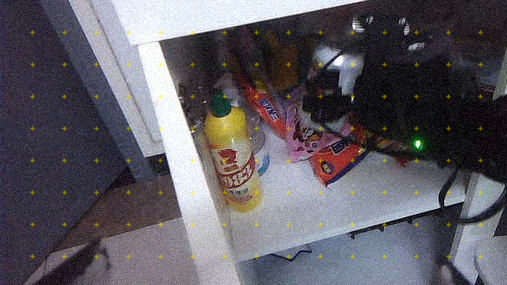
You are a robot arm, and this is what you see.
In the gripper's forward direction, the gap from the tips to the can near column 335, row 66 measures 358 millimeters.
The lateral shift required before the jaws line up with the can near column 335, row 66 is 41 millimeters to the right.
